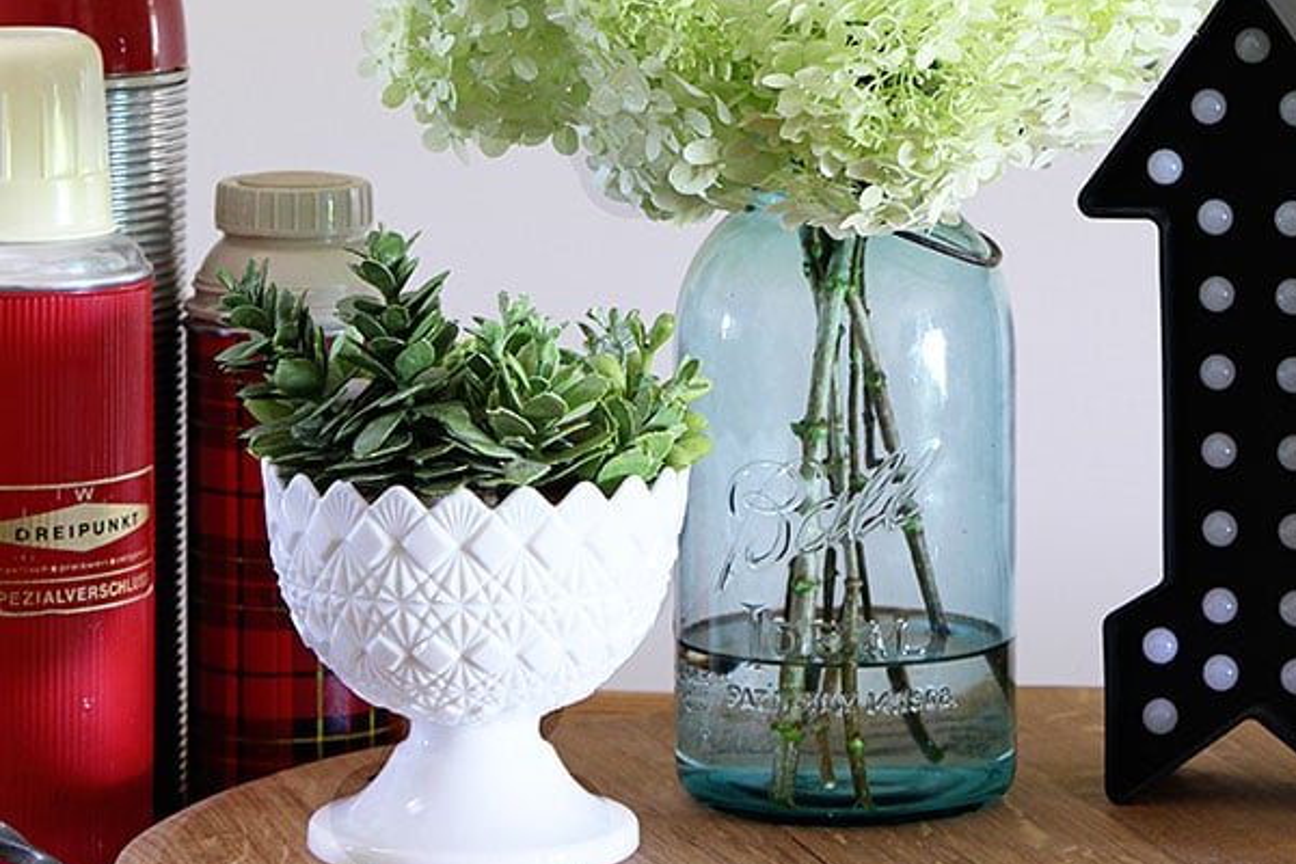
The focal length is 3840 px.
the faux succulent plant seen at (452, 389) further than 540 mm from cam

Yep.

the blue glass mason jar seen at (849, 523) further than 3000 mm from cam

Nope.

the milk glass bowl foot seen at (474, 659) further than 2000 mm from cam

Nope.

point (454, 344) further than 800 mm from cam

Yep.

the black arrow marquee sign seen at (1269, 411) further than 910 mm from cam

Yep.

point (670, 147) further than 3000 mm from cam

Nope.

